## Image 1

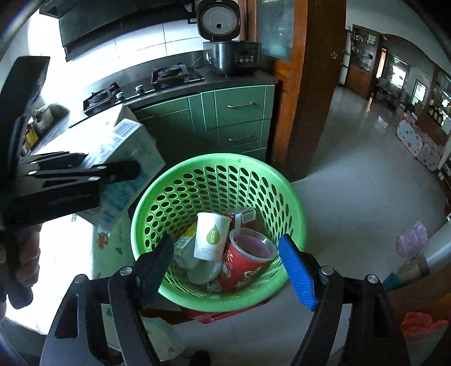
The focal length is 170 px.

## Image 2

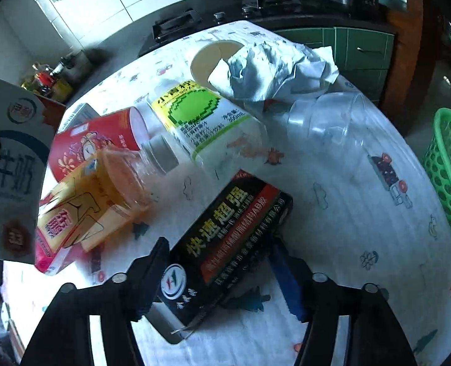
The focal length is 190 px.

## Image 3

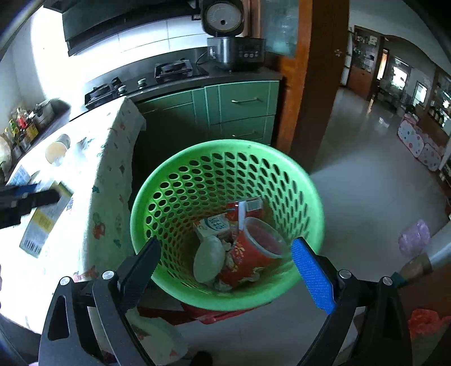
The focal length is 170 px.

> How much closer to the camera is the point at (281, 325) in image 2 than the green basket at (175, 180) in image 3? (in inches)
8.1 inches.
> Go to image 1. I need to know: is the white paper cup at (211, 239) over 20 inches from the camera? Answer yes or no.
No.
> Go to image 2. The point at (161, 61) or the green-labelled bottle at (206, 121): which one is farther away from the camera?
The point at (161, 61).
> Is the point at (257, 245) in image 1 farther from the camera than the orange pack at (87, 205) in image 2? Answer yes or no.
Yes.
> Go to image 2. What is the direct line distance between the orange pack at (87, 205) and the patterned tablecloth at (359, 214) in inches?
7.8 inches.
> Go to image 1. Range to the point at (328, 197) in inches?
46.2 inches.
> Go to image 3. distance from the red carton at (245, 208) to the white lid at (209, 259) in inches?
4.6 inches.
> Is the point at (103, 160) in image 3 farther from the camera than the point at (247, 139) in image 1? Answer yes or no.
No.
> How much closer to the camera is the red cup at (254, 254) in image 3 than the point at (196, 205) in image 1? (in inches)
5.8 inches.
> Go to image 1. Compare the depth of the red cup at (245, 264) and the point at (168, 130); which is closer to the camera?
The red cup at (245, 264).
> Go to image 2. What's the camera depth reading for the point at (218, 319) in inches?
4.2 inches.
